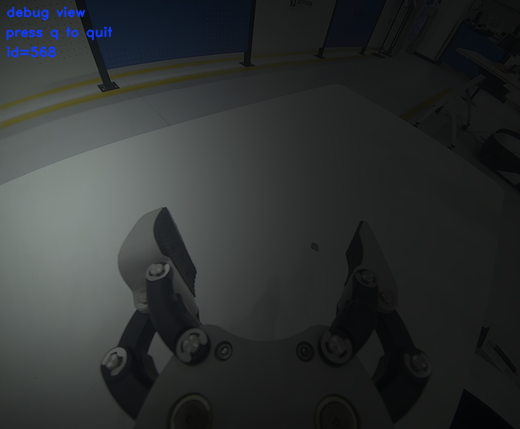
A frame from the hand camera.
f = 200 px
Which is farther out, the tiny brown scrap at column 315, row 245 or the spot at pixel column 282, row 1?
spot at pixel column 282, row 1

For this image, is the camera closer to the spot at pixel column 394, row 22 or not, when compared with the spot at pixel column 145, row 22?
nope

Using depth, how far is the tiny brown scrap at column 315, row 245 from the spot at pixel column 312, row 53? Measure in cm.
332.6

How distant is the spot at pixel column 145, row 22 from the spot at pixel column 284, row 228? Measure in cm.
198.9

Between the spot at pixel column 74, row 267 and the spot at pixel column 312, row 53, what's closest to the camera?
spot at pixel column 74, row 267

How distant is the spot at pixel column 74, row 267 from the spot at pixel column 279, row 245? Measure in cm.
24.0

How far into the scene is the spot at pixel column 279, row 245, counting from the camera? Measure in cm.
26.3

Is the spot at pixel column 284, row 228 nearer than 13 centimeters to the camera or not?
nope

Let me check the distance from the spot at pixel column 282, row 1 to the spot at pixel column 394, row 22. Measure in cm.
291.6

